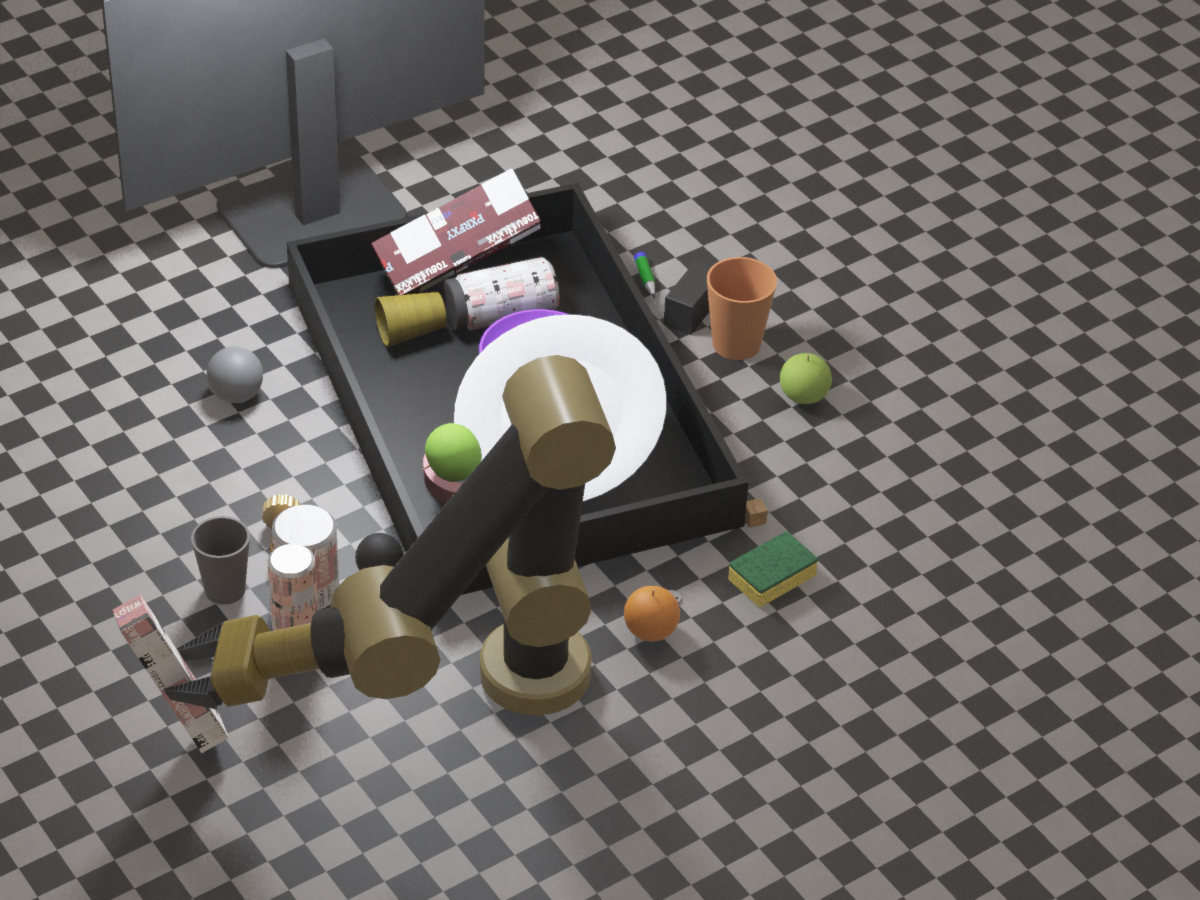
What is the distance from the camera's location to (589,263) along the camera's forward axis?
3.851 m

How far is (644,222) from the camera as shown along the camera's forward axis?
154.39 inches

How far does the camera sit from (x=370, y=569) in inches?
121.63

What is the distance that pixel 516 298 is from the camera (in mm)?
3713

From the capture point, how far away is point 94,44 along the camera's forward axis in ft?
13.706

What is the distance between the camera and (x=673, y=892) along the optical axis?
310.5cm

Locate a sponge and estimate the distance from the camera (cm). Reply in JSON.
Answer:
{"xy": [773, 569], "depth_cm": 341.5}

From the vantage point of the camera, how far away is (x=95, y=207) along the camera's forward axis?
3.911m

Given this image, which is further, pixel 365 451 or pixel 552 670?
pixel 365 451

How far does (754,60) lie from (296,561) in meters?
1.292

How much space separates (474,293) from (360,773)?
0.747m

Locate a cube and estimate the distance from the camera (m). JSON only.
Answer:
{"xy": [756, 513], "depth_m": 3.493}

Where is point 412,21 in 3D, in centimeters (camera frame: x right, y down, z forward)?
(-24.5, -55.9, 379.3)

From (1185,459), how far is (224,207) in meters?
1.309

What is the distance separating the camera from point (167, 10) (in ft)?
11.722

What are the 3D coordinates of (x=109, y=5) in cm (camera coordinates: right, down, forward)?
(-59.4, -53.9, 352.2)

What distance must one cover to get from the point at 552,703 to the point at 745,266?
0.723 meters

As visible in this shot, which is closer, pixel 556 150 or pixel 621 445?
pixel 621 445

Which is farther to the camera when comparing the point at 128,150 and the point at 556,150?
the point at 556,150
